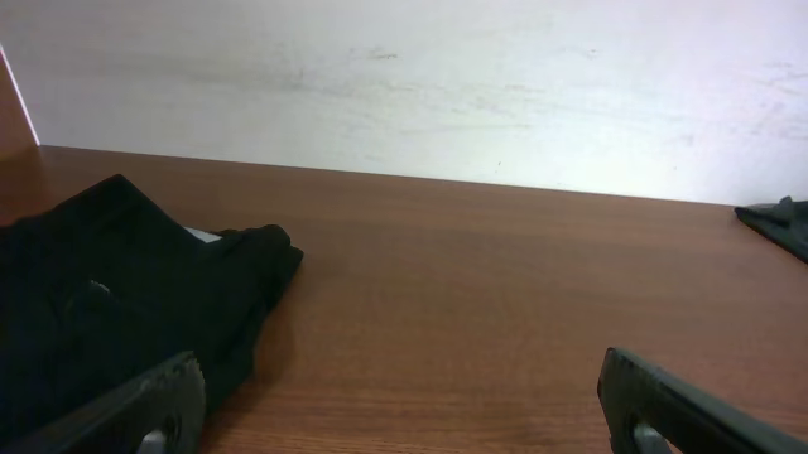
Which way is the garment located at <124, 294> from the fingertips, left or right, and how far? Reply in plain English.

The side offset from the fingertips to the garment located at <124, 294> works out to 22.4 cm to the left.

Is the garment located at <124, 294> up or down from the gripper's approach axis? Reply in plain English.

In the gripper frame, pointing straight at the garment located at <124, 294> requires the gripper to move down.

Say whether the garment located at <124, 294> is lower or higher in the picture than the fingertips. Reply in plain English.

The garment located at <124, 294> is higher in the picture.

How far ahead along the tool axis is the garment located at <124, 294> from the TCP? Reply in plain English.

For the fingertips to be even with the garment located at <124, 294>, the arm must advance 19.6 cm.

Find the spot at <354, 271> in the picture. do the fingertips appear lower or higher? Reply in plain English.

In the picture, the fingertips appear lower than the spot at <354, 271>.

